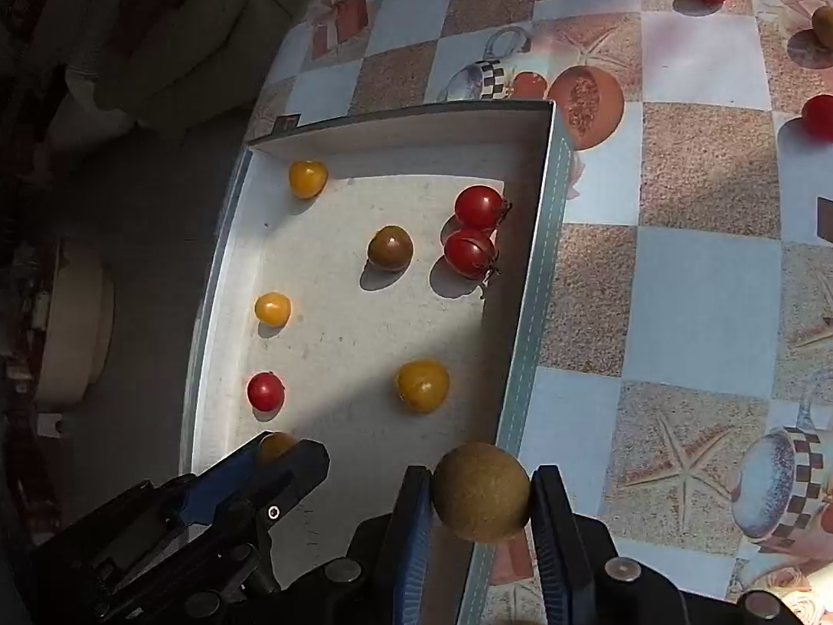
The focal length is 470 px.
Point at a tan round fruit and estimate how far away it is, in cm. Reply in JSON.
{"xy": [480, 488], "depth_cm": 10.6}
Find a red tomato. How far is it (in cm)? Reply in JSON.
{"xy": [824, 114], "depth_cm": 13.8}
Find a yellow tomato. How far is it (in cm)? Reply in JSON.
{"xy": [305, 177], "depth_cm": 25.2}
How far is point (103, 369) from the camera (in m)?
1.600
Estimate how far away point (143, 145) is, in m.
1.638
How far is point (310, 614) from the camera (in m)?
0.066
